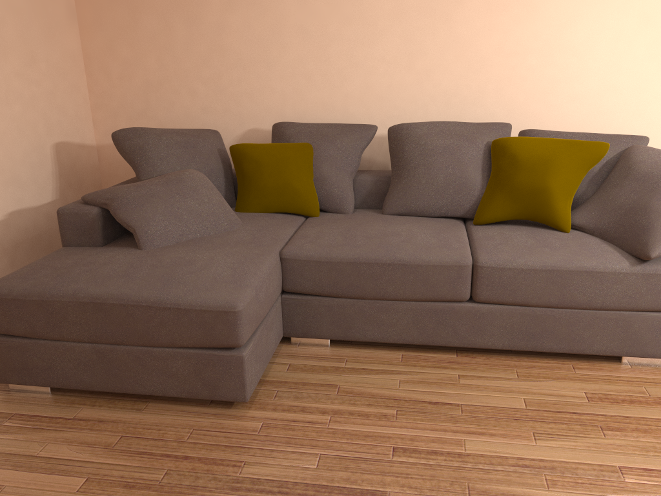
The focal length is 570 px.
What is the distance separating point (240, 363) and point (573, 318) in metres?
1.65

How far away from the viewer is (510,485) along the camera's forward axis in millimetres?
2104

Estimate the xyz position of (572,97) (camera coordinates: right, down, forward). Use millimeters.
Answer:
(1639, -1015, 3871)

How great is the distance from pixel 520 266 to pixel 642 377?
2.61 feet

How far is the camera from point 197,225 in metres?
3.14

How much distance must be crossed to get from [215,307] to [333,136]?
1756 mm

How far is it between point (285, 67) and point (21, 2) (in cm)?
174

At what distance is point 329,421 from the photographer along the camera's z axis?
2.50 meters

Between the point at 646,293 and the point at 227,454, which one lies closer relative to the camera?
the point at 227,454

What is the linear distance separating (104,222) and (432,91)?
7.67 ft

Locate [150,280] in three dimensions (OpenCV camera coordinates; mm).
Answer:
(-817, 148, 2593)

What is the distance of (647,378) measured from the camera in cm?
278

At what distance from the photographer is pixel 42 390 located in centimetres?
277

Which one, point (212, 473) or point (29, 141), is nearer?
point (212, 473)

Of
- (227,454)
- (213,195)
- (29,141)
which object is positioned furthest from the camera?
(29,141)

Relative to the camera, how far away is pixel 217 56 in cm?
417

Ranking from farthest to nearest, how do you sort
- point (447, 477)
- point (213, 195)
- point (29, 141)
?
1. point (29, 141)
2. point (213, 195)
3. point (447, 477)

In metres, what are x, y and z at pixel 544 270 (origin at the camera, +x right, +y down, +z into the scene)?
(1.04, 0.11, 2.79)

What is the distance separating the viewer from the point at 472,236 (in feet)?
10.5

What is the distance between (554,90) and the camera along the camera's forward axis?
3876 millimetres

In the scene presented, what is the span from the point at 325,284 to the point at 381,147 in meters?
1.55

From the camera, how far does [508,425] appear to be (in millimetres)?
2444

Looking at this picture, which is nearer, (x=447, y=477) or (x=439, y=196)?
(x=447, y=477)
